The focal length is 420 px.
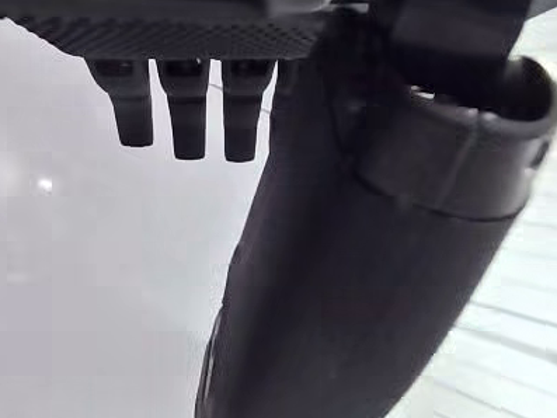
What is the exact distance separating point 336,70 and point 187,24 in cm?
2.4

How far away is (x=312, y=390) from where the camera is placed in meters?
0.075

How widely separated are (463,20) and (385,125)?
15mm

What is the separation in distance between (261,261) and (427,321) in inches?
1.08

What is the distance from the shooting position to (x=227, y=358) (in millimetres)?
78

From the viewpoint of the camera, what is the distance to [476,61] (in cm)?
5.2

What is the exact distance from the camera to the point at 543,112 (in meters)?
0.053

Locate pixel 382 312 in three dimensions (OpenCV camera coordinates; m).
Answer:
(0.016, 0.016, 0.067)

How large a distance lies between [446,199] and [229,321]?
1.68 inches

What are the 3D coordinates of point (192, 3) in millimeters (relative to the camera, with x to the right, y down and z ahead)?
(-12, -27, 54)

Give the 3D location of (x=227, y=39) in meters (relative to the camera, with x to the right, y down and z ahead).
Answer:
(-0.009, -0.029, 0.070)

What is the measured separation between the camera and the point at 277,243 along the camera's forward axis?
0.067m

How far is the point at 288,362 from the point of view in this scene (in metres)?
0.073

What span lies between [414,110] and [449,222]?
0.055ft

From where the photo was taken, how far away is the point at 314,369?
0.073 meters

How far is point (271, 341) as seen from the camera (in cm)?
7.2

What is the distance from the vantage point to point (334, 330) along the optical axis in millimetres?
69

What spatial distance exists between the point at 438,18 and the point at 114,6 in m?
0.041
